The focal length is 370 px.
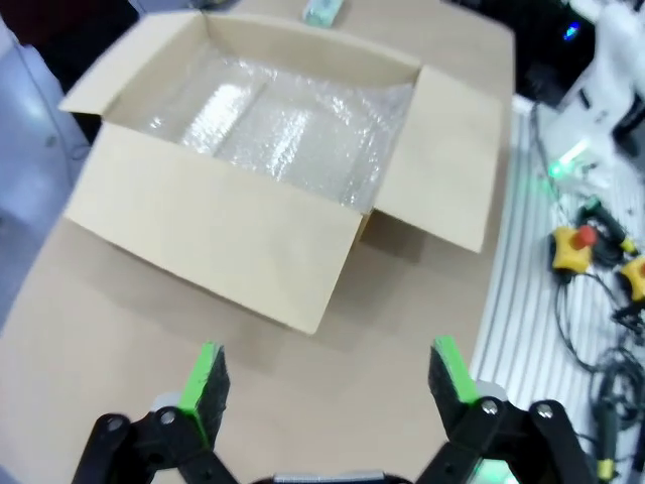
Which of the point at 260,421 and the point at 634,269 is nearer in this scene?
the point at 260,421

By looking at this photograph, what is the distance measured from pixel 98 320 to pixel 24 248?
4.644 ft

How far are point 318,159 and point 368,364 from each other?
273mm

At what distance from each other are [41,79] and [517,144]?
2.57m

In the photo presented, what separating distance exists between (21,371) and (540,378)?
0.81 m

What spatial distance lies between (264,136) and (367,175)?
0.511 ft

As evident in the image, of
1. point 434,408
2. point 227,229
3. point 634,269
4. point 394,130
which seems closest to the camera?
point 227,229

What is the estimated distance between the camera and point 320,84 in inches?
20.84

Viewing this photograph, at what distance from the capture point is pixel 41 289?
15.30 inches

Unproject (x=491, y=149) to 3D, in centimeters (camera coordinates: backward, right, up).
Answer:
(-40.0, 20.5, 11.8)

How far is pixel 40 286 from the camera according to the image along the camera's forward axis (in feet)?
1.28

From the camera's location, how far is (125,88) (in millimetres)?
414

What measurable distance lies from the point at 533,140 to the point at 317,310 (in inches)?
29.18

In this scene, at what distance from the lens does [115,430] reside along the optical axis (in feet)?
0.27

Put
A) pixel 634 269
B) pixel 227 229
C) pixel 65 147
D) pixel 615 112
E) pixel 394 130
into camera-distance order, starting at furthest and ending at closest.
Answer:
pixel 65 147, pixel 634 269, pixel 615 112, pixel 394 130, pixel 227 229

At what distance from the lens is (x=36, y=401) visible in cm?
33.3

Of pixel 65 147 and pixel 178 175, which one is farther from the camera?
pixel 65 147

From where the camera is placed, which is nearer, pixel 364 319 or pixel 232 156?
pixel 364 319

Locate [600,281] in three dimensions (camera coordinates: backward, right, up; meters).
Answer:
(-0.621, 0.598, -0.074)

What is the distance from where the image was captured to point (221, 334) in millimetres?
397

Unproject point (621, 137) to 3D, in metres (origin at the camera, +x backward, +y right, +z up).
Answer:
(-1.859, 2.109, 0.773)

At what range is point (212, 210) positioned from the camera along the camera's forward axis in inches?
14.13

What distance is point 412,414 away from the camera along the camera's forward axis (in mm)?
378
